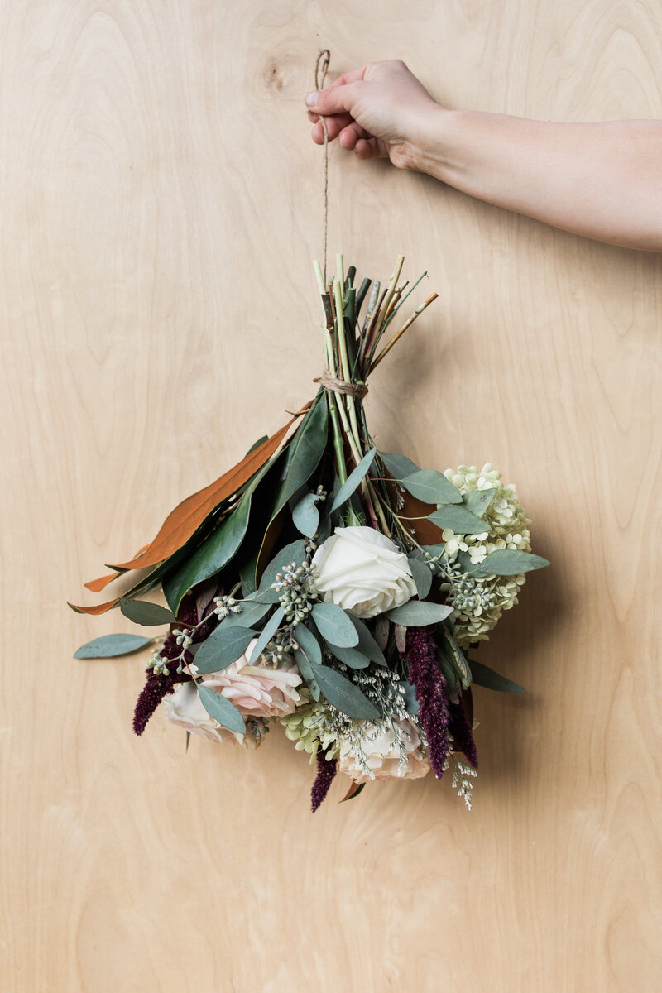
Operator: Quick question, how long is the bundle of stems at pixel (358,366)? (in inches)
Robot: about 9.1 inches
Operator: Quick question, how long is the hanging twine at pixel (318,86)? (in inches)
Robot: about 8.9 inches
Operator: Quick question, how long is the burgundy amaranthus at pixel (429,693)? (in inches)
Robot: about 4.3 inches
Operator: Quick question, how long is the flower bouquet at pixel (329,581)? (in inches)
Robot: about 17.4 inches
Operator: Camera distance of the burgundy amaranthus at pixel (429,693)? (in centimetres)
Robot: about 64.7 centimetres
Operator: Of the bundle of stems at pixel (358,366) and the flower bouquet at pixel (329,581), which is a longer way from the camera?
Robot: the bundle of stems
